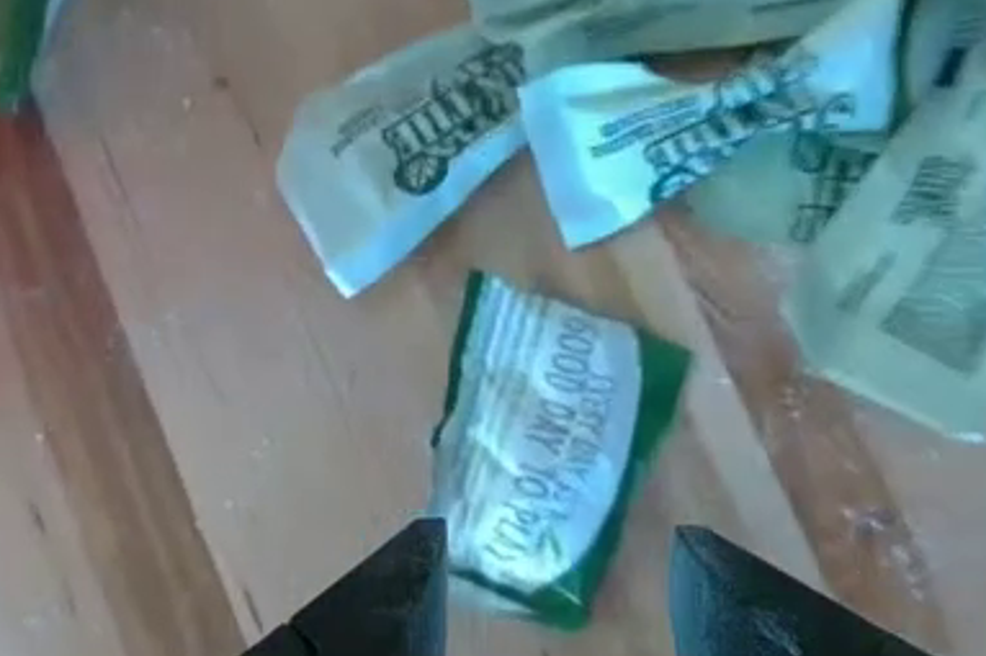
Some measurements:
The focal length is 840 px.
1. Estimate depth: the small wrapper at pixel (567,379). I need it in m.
Close to 0.133 m.
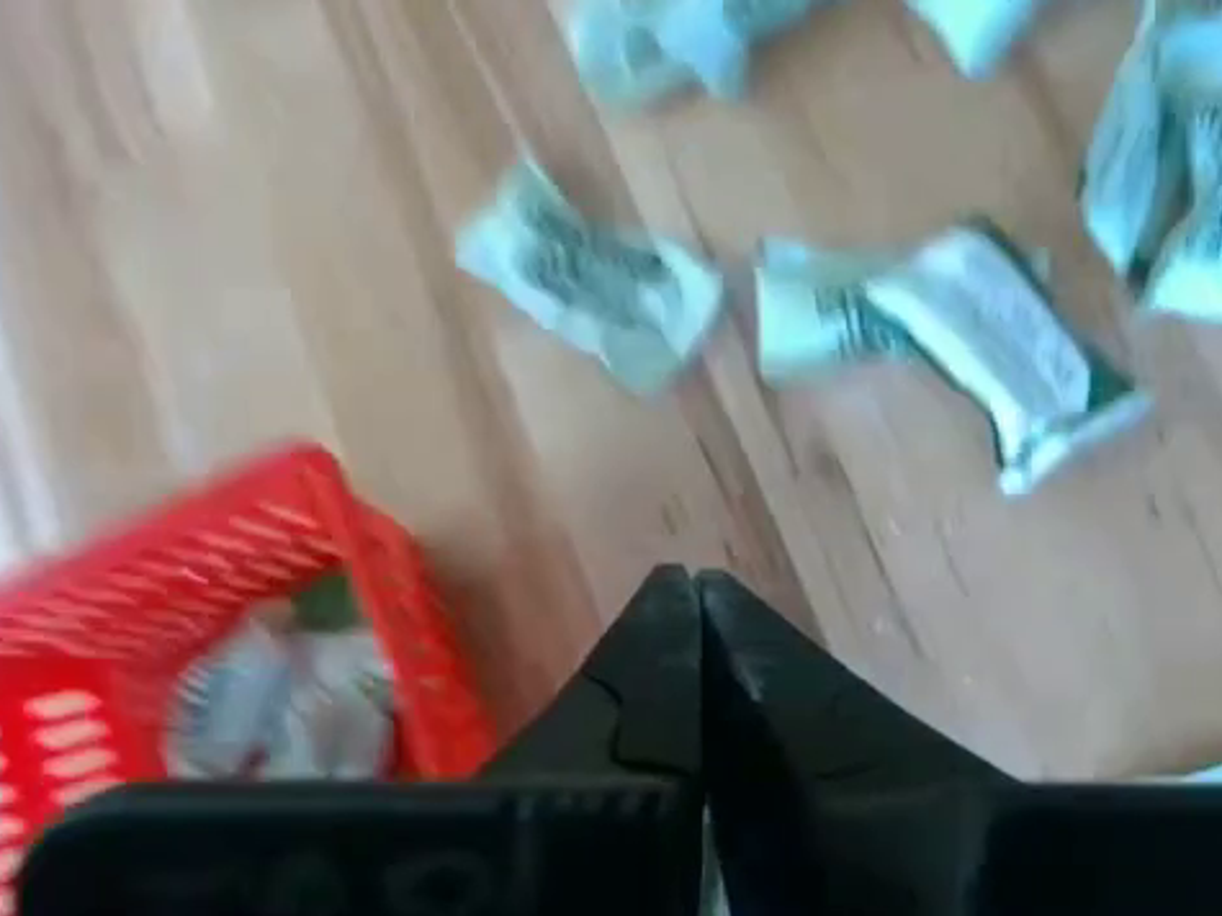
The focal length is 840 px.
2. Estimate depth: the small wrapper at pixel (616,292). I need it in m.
Close to 0.190 m.
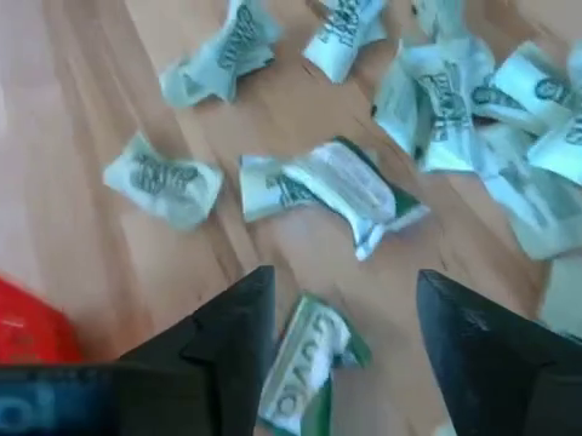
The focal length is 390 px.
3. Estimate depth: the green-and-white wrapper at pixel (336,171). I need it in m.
Close to 0.163 m.
